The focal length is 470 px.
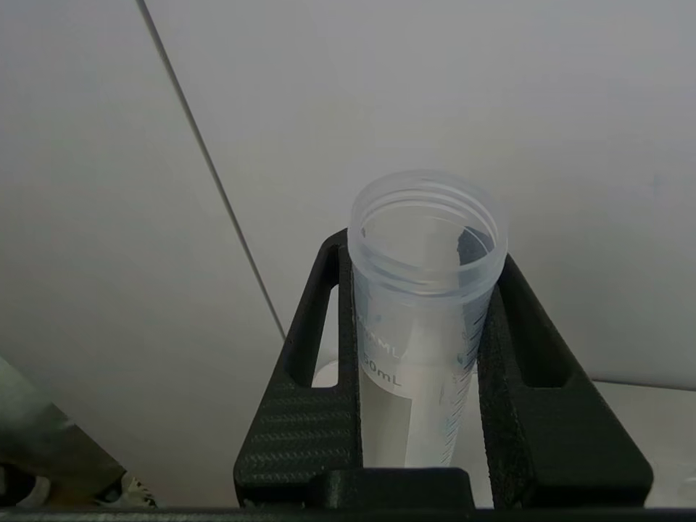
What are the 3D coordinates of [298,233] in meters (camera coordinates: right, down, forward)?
(-0.036, -0.020, 0.345)

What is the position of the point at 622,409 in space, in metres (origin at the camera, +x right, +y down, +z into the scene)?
(0.203, 0.110, 0.334)

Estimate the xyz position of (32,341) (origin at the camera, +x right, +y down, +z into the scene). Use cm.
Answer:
(-39.0, 10.0, 59.5)

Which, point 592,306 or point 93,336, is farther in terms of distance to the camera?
point 93,336

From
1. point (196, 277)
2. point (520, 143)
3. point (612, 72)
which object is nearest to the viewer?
point (612, 72)

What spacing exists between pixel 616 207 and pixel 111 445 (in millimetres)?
811

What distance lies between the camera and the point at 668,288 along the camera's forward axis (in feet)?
0.94

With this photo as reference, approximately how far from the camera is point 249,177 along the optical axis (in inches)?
12.75

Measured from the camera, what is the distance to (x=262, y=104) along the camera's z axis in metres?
0.28

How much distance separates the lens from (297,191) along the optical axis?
12.62 inches

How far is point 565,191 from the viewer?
26.4 centimetres

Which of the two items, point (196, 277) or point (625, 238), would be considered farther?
point (196, 277)

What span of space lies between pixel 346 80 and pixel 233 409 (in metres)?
0.44

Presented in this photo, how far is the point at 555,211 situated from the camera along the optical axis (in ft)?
0.90

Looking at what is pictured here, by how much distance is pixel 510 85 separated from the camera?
0.23 metres

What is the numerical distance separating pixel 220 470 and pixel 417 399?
0.70 m

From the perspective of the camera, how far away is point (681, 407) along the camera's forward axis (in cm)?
32.8

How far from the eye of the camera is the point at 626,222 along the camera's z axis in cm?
26.6

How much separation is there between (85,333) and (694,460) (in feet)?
1.92

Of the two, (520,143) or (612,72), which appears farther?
(520,143)

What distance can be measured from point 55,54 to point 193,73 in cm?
9.6

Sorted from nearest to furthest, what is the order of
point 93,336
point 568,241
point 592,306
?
point 568,241 < point 592,306 < point 93,336

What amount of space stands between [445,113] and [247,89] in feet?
0.39
